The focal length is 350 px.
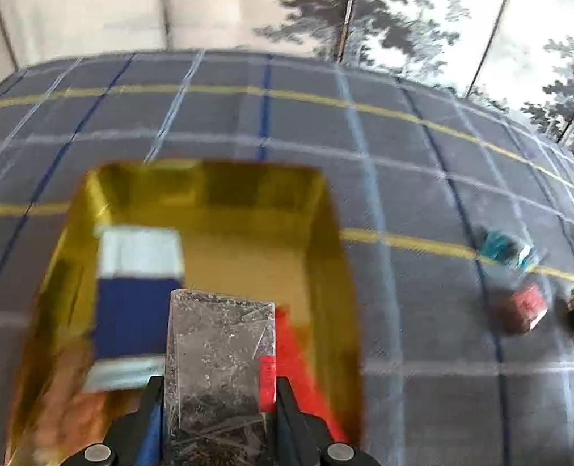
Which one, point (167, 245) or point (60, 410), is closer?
point (60, 410)

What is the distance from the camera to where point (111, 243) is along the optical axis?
201 millimetres

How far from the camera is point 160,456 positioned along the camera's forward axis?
0.082 m

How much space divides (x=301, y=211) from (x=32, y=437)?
0.789 feet

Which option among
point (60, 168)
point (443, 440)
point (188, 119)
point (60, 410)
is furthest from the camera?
point (188, 119)

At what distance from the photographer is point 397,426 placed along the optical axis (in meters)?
0.193

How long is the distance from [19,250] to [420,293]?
1.074ft

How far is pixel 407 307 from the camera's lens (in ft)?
0.821

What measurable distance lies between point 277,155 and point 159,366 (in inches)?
9.31

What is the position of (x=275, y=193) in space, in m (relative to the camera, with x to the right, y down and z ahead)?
(-0.008, -0.031, 0.267)

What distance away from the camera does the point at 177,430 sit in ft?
0.289

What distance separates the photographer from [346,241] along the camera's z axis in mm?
280

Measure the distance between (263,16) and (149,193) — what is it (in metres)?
0.826

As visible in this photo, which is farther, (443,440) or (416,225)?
(416,225)

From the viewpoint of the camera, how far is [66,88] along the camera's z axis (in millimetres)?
397

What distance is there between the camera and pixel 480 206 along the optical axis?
35.1 centimetres

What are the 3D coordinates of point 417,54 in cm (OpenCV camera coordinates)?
(42.0, -55.9, 92.7)

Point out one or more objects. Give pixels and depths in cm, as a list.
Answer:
- gold-lined toffee tin [326, 229]: 23.9 cm
- red packet [300, 366]: 15.8 cm
